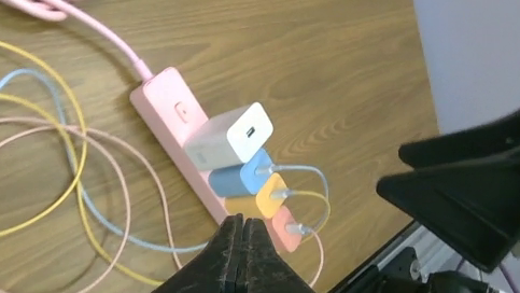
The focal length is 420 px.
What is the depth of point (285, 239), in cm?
38.8
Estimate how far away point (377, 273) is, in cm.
59.0
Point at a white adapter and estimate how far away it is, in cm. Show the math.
Location: (230, 137)
Endpoints: (187, 153), (271, 125)
Apparent size = √((271 - 187)² + (153 - 125)²) = 89 px
Real size ≈ 7.6 cm
Depth = focal length × real size / apparent size = 420 × 7.6 / 89 = 35.9 cm
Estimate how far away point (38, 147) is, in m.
0.32
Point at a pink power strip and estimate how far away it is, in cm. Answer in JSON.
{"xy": [164, 101], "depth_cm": 35.3}
